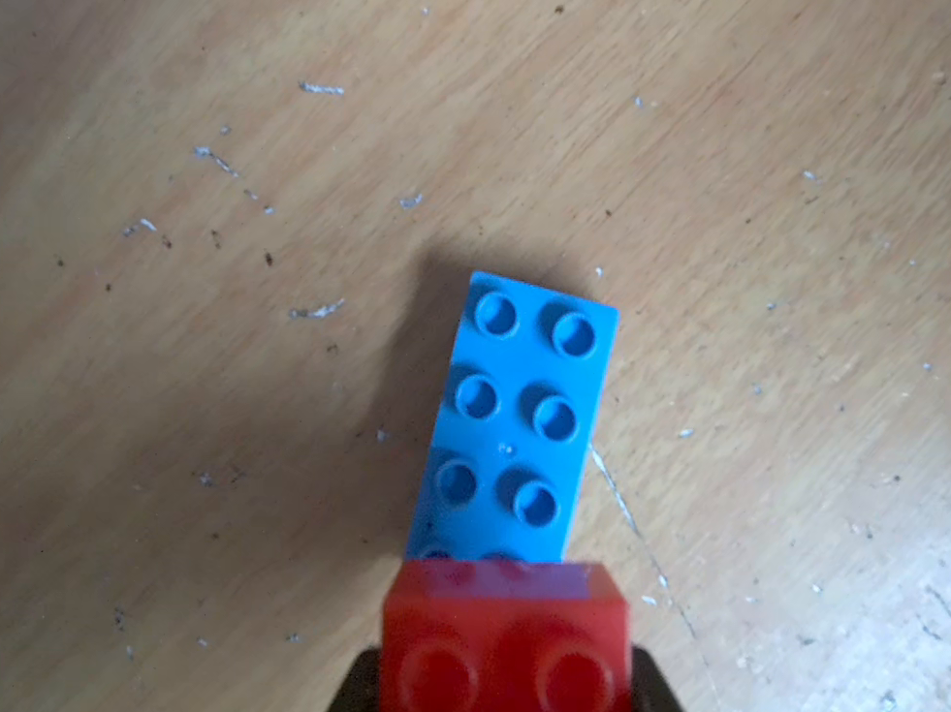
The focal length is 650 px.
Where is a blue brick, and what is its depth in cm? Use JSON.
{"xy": [529, 364], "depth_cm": 13.5}
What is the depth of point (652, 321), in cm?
15.3
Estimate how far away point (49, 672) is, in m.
0.15
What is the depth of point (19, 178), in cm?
15.9
